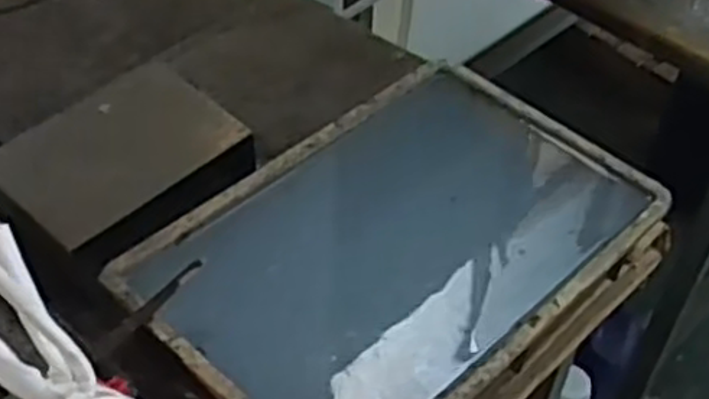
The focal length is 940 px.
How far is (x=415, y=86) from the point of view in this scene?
96.4cm

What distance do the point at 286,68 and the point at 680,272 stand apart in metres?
0.70

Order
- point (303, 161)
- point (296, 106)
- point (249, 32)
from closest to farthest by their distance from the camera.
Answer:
point (303, 161) → point (296, 106) → point (249, 32)

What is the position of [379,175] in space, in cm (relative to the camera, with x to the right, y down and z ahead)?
(2.3, -2.2, 87.7)

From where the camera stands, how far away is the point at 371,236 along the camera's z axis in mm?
830

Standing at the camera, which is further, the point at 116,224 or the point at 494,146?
the point at 494,146

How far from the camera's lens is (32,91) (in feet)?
3.50

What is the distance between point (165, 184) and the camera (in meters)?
0.82

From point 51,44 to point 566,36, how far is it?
160.8 centimetres

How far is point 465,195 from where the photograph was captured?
850mm

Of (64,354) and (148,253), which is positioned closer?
(64,354)

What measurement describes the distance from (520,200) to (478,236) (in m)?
0.06

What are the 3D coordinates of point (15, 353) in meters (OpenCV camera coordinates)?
(-0.173, 0.079, 0.480)

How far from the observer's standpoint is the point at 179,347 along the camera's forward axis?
0.72 m

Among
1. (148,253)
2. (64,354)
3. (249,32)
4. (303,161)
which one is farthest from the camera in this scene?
(249,32)

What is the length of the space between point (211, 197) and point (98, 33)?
1.346 ft

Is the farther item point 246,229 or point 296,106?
point 296,106

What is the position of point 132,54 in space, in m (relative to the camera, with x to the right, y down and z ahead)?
(-0.261, -0.170, 1.128)

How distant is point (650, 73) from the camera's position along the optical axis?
227.1 centimetres

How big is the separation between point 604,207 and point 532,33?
4.645 feet

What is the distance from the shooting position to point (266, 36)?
3.721ft

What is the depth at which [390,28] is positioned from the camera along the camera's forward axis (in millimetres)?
1604

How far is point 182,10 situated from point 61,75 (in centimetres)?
17.4
